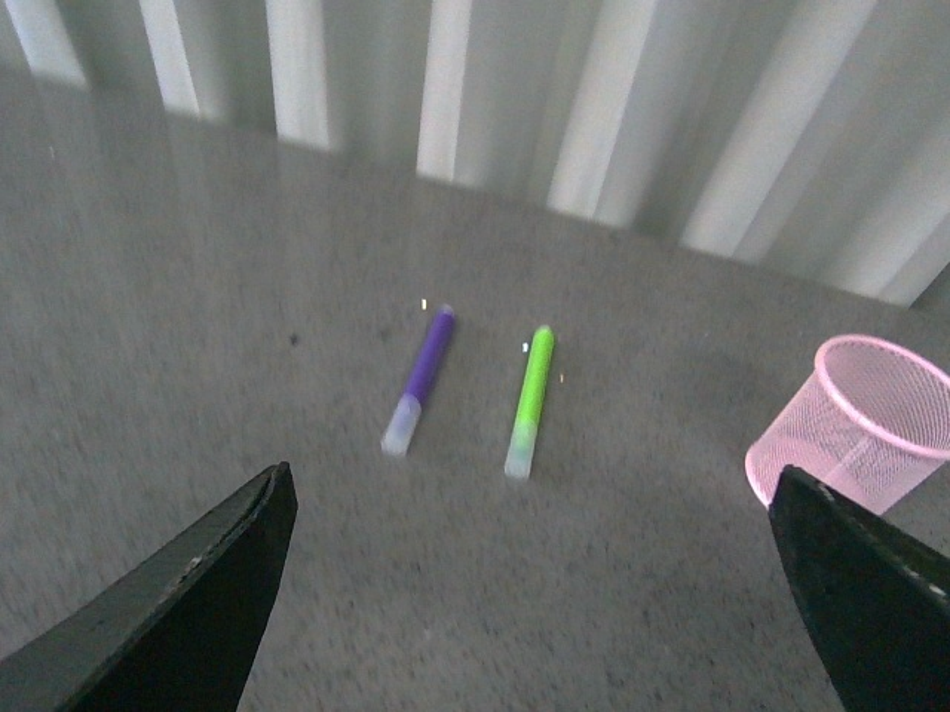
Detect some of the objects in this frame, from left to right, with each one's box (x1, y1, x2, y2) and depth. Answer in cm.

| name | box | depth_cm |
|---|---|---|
| purple marker | [381, 306, 454, 457] | 36.6 |
| green marker | [505, 325, 555, 479] | 39.7 |
| pink mesh cup | [745, 335, 950, 515] | 30.5 |

